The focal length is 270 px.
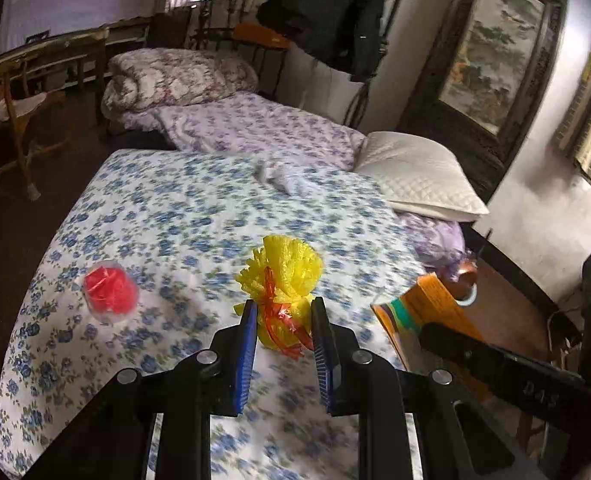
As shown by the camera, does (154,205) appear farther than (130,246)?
Yes

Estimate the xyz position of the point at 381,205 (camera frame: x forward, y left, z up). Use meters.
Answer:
(0.434, -0.147, 0.059)

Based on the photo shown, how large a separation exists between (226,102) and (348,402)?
1470 mm

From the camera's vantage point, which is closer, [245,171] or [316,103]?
[245,171]

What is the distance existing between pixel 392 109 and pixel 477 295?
109.3 cm

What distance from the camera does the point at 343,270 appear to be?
307 millimetres

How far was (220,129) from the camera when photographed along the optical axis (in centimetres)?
90.2

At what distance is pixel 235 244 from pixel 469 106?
1278 mm

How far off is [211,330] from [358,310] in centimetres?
15.2

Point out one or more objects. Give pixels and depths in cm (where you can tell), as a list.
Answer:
- clear cup [112,294]
- quilted white pillow [418,176]: 63.5 cm
- yellow mesh pouch [283,285]
- crumpled white tissue [285,178]: 38.0 cm
- orange ribbon [281,320]: 11.0 cm
- orange box [427,305]: 16.4 cm

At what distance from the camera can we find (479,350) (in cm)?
11.0

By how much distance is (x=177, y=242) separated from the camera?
27.2 centimetres

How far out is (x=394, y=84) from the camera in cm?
117.4

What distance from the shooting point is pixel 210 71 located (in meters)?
1.132

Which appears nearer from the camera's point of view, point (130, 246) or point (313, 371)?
point (313, 371)

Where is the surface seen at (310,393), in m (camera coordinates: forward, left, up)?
(0.195, -0.013, -0.129)

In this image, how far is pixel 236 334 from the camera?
91mm

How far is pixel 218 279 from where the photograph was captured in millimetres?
254
